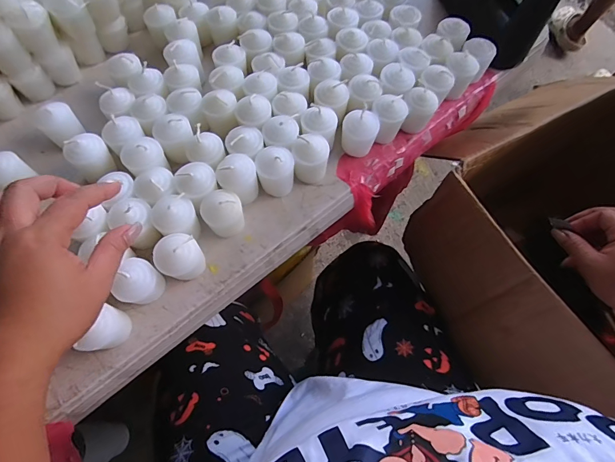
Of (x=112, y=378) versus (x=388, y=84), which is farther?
(x=388, y=84)

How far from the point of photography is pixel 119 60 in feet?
1.283

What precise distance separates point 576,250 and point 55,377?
20.53 inches

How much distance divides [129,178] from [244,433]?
30.1 cm

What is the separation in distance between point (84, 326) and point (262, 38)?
35.8 cm

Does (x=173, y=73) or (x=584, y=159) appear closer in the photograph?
(x=173, y=73)

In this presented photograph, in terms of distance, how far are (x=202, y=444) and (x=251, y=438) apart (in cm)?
5.5

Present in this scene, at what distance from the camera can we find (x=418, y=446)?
193 mm

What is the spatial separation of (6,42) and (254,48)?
0.830 ft

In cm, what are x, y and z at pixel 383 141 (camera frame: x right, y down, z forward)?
(8.8, -10.3, 40.1)

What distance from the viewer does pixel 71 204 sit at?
235 millimetres

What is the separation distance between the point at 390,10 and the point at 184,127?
0.987 feet

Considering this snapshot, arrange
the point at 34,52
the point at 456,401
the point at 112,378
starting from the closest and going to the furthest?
the point at 456,401 → the point at 112,378 → the point at 34,52

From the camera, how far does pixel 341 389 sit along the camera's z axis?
394 millimetres

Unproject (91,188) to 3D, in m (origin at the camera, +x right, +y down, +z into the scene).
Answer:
(-0.156, -0.030, 0.252)

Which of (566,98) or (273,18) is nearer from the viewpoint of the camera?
(273,18)

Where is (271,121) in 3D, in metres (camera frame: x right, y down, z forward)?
(-0.036, -0.111, 0.354)

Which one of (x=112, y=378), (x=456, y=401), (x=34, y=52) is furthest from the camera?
(x=34, y=52)

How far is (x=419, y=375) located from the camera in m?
0.409

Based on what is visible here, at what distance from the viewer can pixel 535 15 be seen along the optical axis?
404 mm

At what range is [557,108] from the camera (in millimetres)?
481

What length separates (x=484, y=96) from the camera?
17.76 inches

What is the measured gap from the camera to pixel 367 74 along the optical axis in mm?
393
